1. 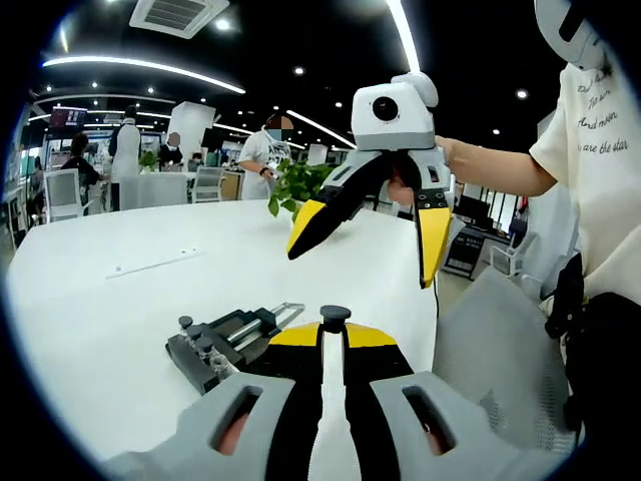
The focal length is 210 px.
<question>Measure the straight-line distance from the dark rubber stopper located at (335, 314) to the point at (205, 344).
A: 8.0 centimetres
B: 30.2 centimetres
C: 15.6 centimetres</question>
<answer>C</answer>
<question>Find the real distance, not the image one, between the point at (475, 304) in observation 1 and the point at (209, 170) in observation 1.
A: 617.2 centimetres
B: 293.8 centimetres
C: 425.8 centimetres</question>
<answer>B</answer>
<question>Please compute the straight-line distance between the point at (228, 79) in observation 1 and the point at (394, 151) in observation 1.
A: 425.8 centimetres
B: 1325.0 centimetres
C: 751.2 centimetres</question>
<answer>A</answer>
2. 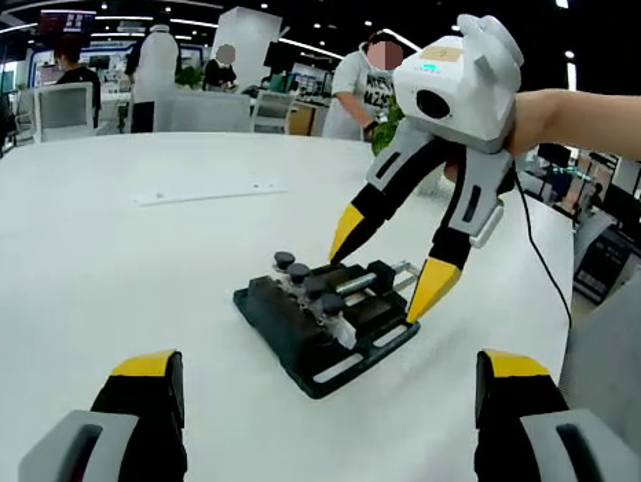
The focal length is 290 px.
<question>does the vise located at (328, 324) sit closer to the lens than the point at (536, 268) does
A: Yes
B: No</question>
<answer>A</answer>
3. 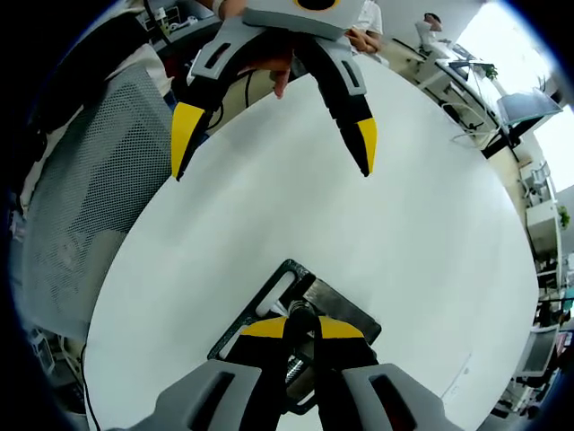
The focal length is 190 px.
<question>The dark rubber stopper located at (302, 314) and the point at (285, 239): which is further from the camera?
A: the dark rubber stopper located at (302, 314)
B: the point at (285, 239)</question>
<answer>B</answer>
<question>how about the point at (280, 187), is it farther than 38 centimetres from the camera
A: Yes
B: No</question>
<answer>B</answer>
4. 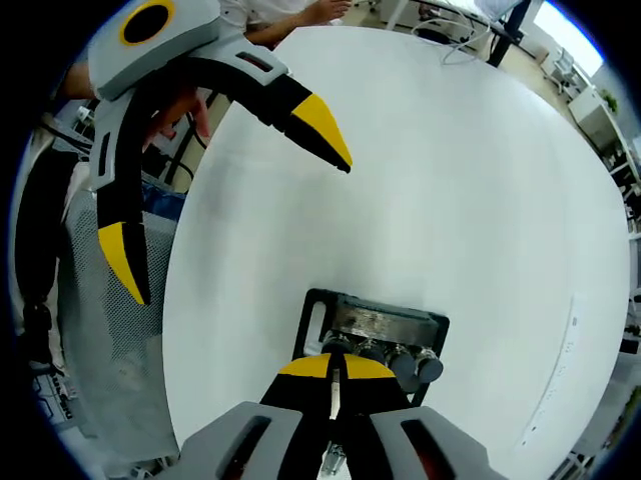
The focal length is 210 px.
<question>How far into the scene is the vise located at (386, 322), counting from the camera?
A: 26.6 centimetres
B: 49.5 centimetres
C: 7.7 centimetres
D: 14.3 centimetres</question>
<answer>D</answer>
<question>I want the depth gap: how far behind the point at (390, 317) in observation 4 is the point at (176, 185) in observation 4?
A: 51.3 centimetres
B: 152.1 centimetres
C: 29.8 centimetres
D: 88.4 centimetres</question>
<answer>D</answer>
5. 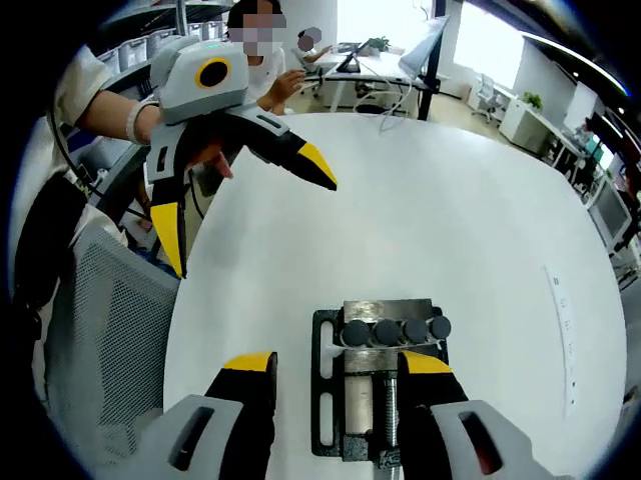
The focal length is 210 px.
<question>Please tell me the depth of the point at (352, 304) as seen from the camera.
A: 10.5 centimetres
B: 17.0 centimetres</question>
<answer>B</answer>
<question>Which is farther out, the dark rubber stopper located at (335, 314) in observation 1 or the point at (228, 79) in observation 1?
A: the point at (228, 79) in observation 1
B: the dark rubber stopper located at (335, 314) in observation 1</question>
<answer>A</answer>
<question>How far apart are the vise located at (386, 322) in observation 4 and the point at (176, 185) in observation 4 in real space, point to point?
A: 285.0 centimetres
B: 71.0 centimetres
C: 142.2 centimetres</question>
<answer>C</answer>
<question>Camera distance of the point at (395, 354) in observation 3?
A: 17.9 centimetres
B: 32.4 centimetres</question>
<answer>A</answer>
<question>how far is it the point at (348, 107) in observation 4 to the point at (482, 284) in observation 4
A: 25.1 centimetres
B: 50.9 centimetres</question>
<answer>A</answer>
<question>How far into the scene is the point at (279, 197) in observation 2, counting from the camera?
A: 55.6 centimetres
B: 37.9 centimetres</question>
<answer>A</answer>
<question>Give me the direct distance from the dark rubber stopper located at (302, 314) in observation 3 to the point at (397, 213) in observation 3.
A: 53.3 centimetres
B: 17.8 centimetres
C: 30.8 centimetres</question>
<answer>B</answer>
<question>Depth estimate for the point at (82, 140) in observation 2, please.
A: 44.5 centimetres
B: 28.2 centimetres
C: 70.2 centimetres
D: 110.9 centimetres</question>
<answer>C</answer>
